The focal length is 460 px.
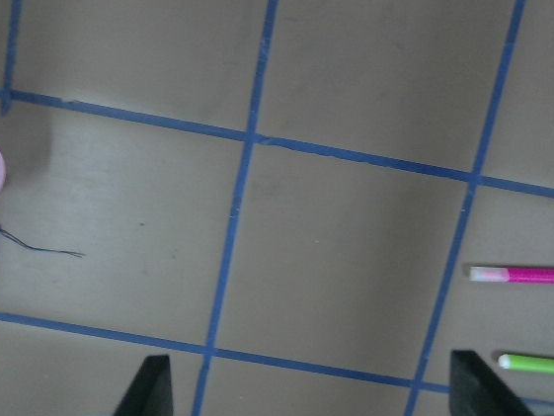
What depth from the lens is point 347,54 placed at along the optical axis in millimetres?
454

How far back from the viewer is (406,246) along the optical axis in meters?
0.49

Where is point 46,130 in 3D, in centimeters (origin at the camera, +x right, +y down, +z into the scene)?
(-23.4, -7.8, 46.3)

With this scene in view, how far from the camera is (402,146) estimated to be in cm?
47.3

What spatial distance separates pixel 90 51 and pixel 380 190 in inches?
12.76

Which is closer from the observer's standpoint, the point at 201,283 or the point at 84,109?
the point at 84,109

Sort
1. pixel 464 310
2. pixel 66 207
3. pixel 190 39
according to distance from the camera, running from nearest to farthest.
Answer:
pixel 190 39
pixel 66 207
pixel 464 310

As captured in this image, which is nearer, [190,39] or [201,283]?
[190,39]

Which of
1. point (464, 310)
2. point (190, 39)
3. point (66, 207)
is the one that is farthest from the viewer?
point (464, 310)

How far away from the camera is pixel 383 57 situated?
0.46 metres

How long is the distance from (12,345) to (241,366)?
25.5cm

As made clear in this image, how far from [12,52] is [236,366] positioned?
0.40m

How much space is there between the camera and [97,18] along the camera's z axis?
1.451 feet

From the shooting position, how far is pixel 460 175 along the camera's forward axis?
48.0 centimetres

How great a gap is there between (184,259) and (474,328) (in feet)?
1.08

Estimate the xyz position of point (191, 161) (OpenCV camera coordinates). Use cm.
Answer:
(-8.9, -4.8, 47.2)

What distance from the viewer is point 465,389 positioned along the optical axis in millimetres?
135

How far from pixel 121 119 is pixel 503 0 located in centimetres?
39.6

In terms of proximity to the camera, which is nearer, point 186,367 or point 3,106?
point 3,106

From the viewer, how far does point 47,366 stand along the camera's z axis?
51.4cm

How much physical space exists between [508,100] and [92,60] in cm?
41.9

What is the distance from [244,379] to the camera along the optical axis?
0.52 m

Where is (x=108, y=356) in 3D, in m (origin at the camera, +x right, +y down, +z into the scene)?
(-0.188, 0.165, 0.513)
